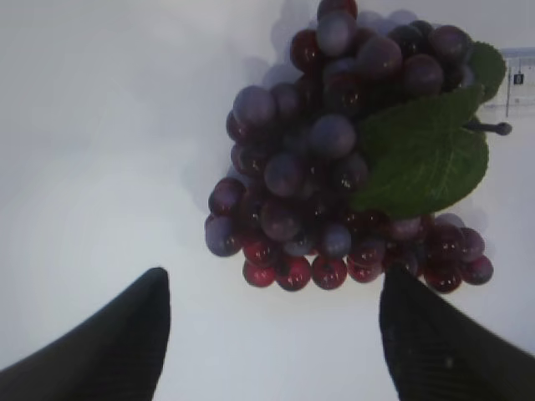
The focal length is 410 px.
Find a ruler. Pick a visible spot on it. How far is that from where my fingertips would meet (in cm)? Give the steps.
Where the fingertips would meet: pixel (275, 295), depth ≈ 12.0 cm
Ruler: pixel (513, 100), depth ≈ 22.4 cm
Ahead = object depth - fingertip depth = 22.4 - 12.0 = 10.4 cm
Right of the fingertips ≈ 13.0 cm
Down from the fingertips ≈ -7.8 cm
Distance = √(ahead² + right² + down²) = √(10.4² + 13.0² + (-7.8)²) = 18.4 cm
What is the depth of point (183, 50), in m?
0.223
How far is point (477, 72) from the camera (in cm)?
18.8
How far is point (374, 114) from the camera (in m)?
0.174
